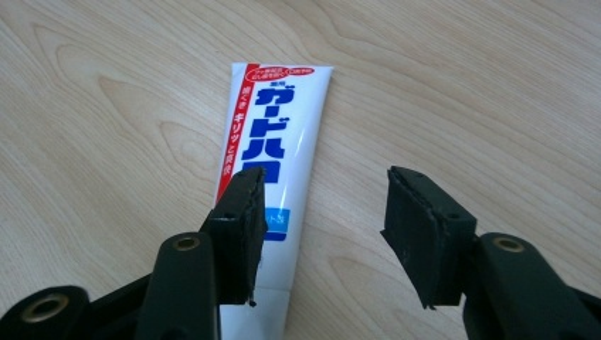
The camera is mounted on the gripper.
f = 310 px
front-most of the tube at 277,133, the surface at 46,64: The tube at 277,133
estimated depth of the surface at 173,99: 190 mm
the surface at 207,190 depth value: 170 mm
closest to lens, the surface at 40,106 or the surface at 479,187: The surface at 479,187
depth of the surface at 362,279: 153 mm
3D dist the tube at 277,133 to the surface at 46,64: 168 mm
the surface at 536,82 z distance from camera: 186 mm
